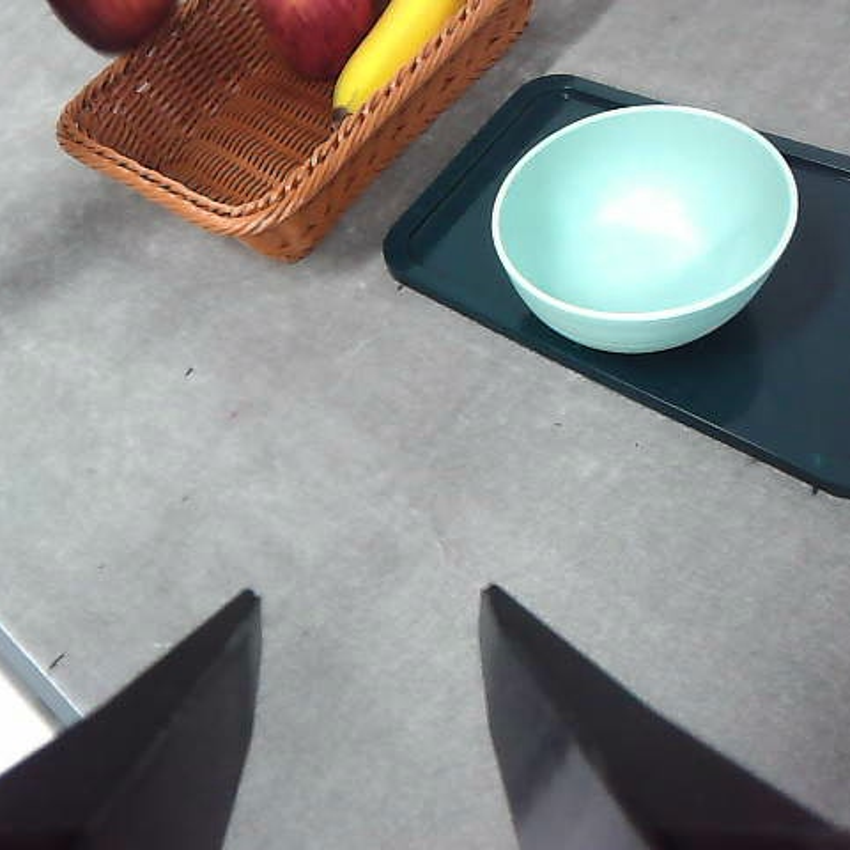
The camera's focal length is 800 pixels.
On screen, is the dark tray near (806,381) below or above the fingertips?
above
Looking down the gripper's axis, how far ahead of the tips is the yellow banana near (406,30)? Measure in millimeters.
392 mm
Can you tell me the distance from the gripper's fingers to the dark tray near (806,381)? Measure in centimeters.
28.3 cm
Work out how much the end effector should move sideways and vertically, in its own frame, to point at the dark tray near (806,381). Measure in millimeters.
right 183 mm; down 33 mm
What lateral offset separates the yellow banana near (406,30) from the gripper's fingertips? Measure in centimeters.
right 2.2 cm
